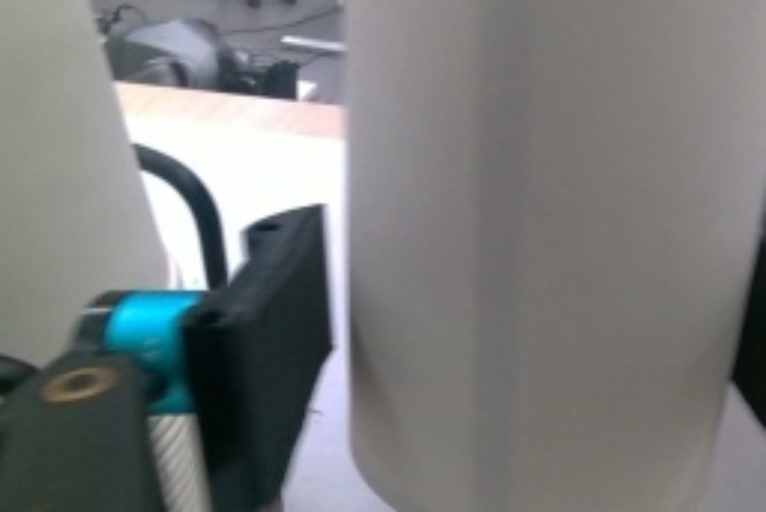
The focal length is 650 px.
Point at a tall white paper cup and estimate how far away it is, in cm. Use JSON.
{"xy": [561, 187], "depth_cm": 7.7}
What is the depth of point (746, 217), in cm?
8.6
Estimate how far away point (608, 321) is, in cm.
8.2
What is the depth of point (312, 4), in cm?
321.5
